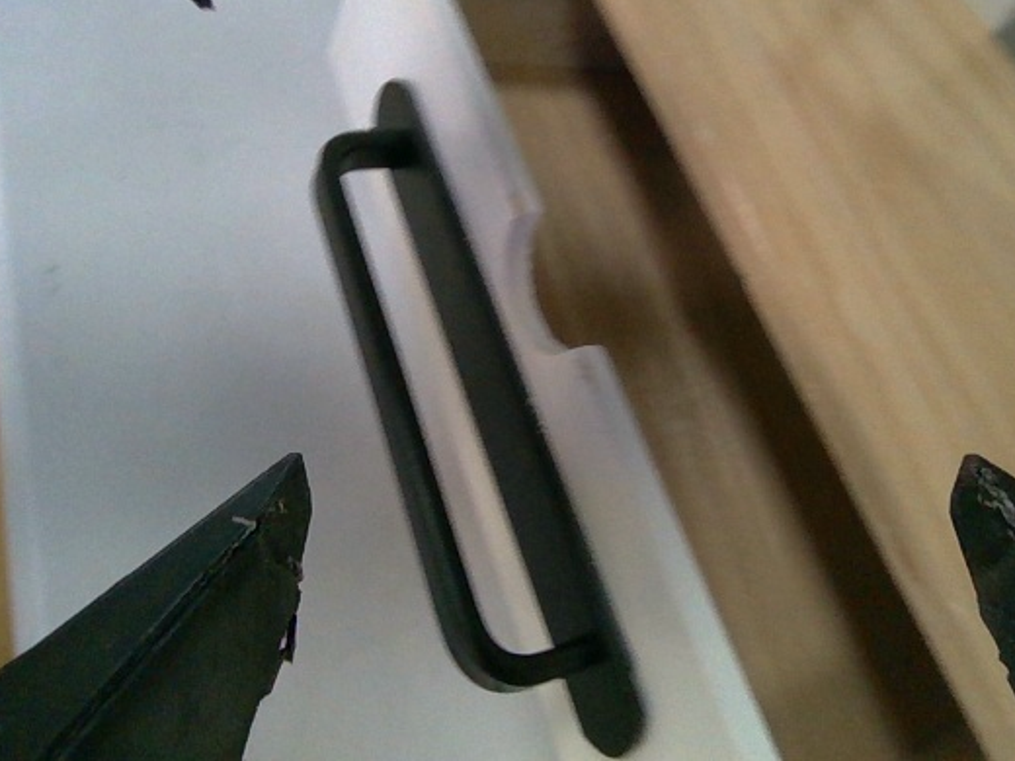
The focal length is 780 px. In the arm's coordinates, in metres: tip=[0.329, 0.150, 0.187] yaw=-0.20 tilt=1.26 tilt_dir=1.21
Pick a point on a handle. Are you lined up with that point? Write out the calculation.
Handle: at (588, 658)
Going straight down, the gripper lands at: (476, 590)
Gap right in the image ≈ 0.046 m
Gap up in the image ≈ 0.005 m (as if seen from straight overhead; perspective puts the point's pixel below the landing spot)
Image right, in the arm's axes = (cos(yaw), sin(yaw)) = (cos(-0.20), sin(-0.20)) = (0.980, -0.199)
Image up, in the arm's axes = (-sin(yaw), cos(yaw)) = (0.199, 0.980)
Move = gap right × image right + gap up × image up = 0.046 × (0.980, -0.199) + 0.005 × (0.199, 0.980) = (0.046, -0.004) m
New position = tip + move = (0.329, 0.150) + (0.046, -0.004) = (0.375, 0.146) m
Distance to move = √(0.046² + (-0.004)²) = 0.046 m
Lined up (within 0.02 m)? 0.046 ≥ 0.02, so no
